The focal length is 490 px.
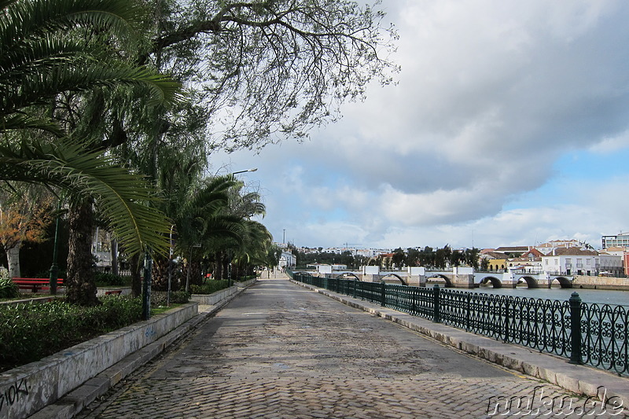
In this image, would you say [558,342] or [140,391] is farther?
[558,342]

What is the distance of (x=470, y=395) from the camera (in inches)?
254

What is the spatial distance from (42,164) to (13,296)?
1768 centimetres

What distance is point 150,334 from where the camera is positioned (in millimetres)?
9961

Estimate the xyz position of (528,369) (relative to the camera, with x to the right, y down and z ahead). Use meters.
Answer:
(3.49, 2.60, 7.93)

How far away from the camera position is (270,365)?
8242 millimetres

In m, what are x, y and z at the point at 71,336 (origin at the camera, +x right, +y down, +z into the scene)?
(-3.55, 1.87, 7.12)

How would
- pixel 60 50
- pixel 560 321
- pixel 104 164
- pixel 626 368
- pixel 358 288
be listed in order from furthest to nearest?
pixel 358 288, pixel 560 321, pixel 626 368, pixel 60 50, pixel 104 164

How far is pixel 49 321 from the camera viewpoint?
6859 millimetres

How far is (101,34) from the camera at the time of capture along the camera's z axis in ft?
26.2

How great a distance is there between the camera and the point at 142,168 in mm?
11656

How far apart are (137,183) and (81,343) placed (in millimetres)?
3382

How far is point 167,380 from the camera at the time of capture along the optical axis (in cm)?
728

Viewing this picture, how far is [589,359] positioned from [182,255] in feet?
58.6

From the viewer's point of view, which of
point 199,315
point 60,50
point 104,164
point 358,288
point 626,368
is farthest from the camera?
point 358,288

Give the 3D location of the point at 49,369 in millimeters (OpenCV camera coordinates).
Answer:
(-2884, 1735, 5285)

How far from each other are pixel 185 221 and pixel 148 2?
10.0 m

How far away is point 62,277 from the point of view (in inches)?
1166

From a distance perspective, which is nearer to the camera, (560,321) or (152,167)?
(560,321)

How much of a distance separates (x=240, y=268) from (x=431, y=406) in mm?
59519

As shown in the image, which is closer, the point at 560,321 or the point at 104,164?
the point at 104,164

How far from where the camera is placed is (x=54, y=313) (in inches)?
314

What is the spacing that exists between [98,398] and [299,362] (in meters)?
3.47
